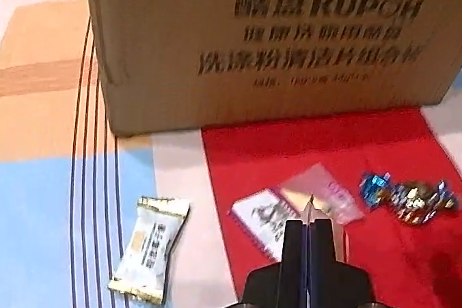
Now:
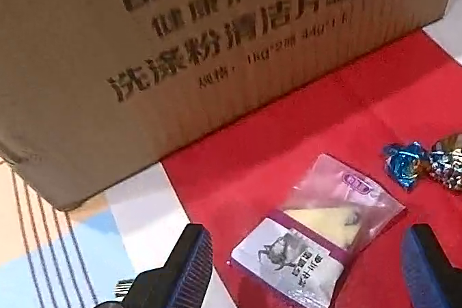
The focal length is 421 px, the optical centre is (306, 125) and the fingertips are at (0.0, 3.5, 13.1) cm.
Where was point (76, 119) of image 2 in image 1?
[164, 73]
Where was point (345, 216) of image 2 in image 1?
[321, 207]
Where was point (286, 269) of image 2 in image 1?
[268, 225]
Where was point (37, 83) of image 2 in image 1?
[157, 36]
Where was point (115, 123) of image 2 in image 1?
[187, 88]
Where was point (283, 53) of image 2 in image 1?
[315, 86]
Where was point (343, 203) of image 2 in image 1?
[322, 199]
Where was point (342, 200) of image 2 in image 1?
[322, 197]
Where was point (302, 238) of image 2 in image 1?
[286, 210]
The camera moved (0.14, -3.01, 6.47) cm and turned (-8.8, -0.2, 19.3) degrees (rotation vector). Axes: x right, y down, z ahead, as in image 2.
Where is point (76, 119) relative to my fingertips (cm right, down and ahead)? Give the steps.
In image 1: (164, 73)
Lens distortion: too large to triangulate
Depth ≈ 13.5 cm
Right of the camera ≈ -8.2 cm
Down from the camera ≈ -0.2 cm
Offset = (right, down, depth) − fingertips = (-8.2, -0.2, 13.5) − (0.0, 3.5, 13.1) = (-8.2, -3.7, 0.4) cm
Between the fingers? no
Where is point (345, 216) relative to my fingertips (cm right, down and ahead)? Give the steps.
In image 1: (321, 207)
Lens distortion: small
Without the rotation = (321, 207) rotated by (8.8, 0.2, -19.3) degrees = (337, 133)
Disparity in y = 133 − 216 = -83 px
Pixels from centre = 133 − 125 = 8 px
Depth = (focal length × move down − pixels from centre × move ahead) ÷ disparity = (421 × (-3.01) − 8 × 6.47) ÷ (-83) = (-1267.21 − 51.76) ÷ (-83) = -1318.97 ÷ (-83) = 15.9 cm
Right of the camera = (x − centre x) × depth ÷ focal length = (345 − 306) × 15.9 ÷ 421 = 1.5 cm
Down from the camera = (y − centre y) × depth ÷ focal length = (216 − 125) × 15.9 ÷ 421 = 3.4 cm
Offset = (right, down, depth) − fingertips = (1.5, 3.4, 15.9) − (0.0, 3.5, 13.1) = (1.5, -0.1, 2.8) cm
Between the fingers? no
